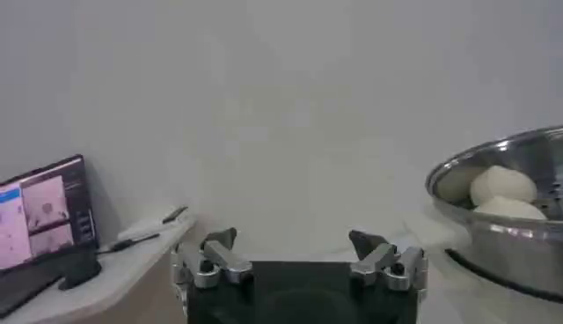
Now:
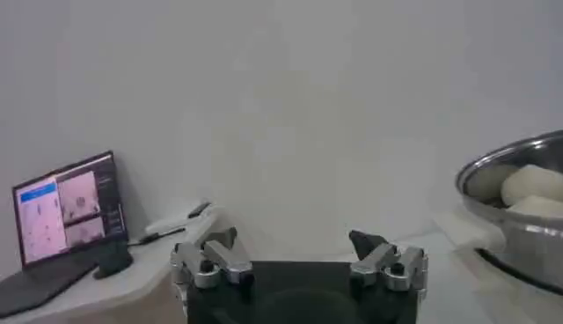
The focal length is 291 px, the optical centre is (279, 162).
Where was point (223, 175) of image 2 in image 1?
[199, 179]
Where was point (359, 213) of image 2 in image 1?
[337, 215]
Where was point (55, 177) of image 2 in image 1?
[20, 182]
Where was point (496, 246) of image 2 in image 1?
[463, 246]
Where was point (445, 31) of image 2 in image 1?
[417, 36]
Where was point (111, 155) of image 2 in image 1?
[81, 158]
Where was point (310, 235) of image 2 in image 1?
[288, 238]
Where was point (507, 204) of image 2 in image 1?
[474, 205]
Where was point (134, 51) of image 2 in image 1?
[105, 51]
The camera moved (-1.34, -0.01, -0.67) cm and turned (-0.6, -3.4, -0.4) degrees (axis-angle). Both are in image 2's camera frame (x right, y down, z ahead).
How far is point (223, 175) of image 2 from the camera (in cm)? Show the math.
Same point in image 1: (199, 179)
Lens distortion: small
Without the rotation = (199, 179) rotated by (0.6, 3.4, 0.4) degrees = (217, 175)
Shift in x = 217 − 223 = -6 px, too small to triangulate
Depth ≈ 79.5 cm
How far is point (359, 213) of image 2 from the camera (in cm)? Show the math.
Same point in image 1: (337, 215)
Lens distortion: small
Without the rotation = (337, 215) rotated by (0.6, 3.4, 0.4) degrees = (355, 213)
Shift in x = 355 − 359 = -4 px, too small to triangulate
Depth ≈ 74.1 cm
